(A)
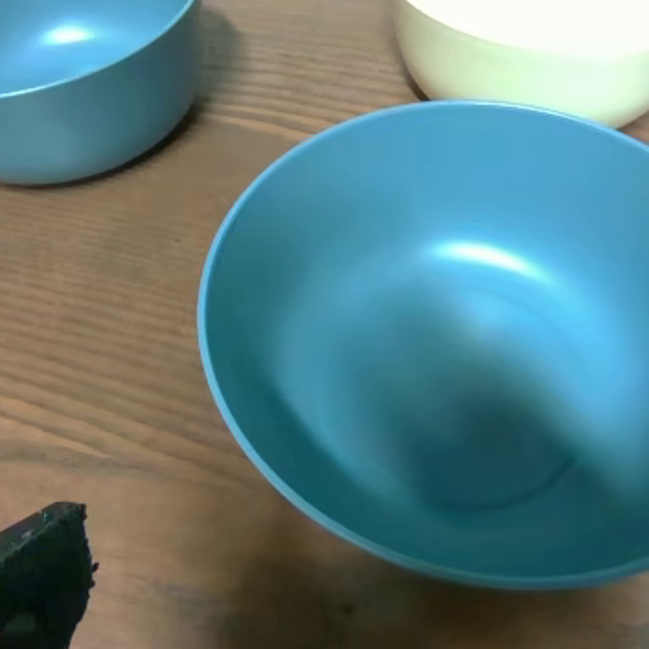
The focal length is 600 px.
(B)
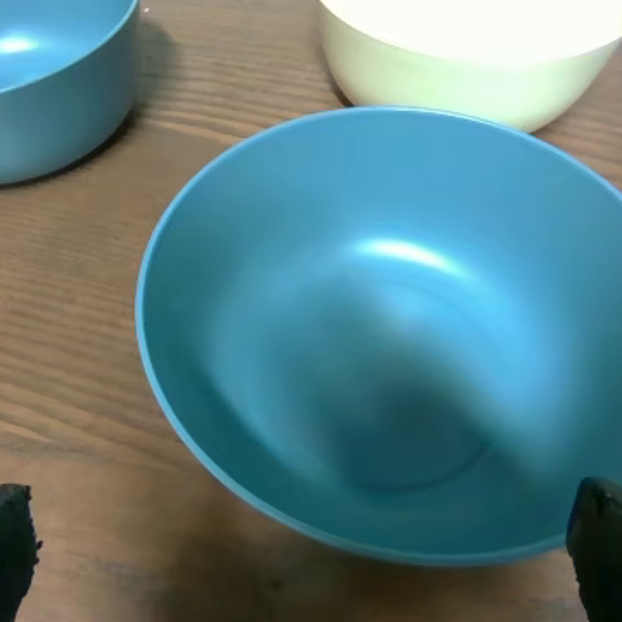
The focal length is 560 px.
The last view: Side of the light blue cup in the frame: left.
